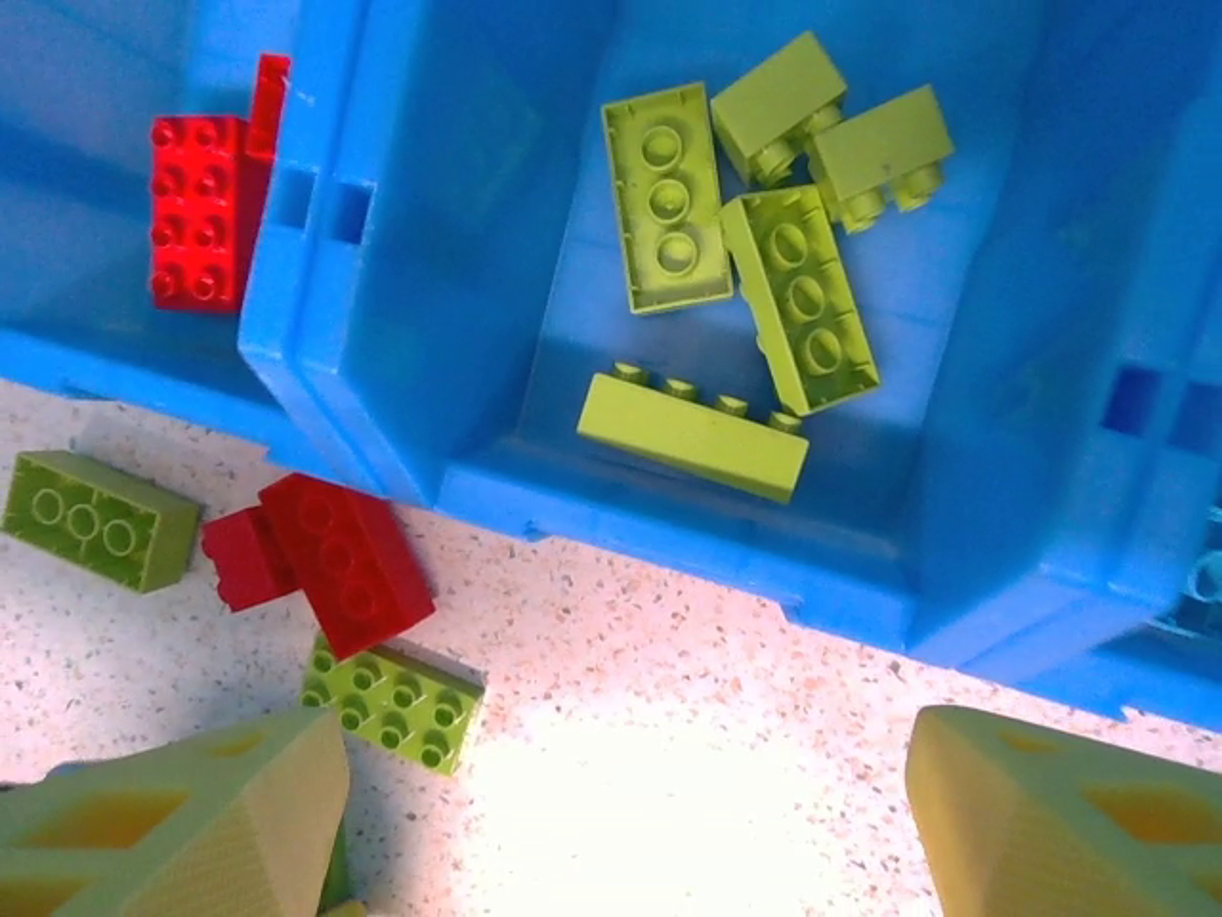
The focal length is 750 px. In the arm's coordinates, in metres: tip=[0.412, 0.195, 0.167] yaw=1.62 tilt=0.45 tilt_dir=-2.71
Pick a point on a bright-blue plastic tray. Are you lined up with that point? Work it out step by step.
Bright-blue plastic tray: pixel (690, 533)
Where the gripper would land: (692, 582)
Error right in the picture ≈ -0.001 m
Error up in the picture ≈ 0.012 m
Picture right, in the arm's axes = (cos(yaw), sin(yaw)) = (cos(1.62), sin(1.62)) = (-0.049, 0.999)
Picture up, in the arm's axes = (-sin(yaw), cos(yaw)) = (-0.999, -0.049)
Move = error right · picture right + error up · picture up = -0.001 · (-0.049, 0.999) + 0.012 · (-0.999, -0.049) = (-0.012, -0.002) m
Goal = tip + move = (0.412, 0.195) + (-0.012, -0.002) = (0.400, 0.193) m
Distance to move = √((-0.012)² + (-0.002)²) = 0.012 m
Lined up (within 0.02 m)? 0.012 < 0.02, so yes
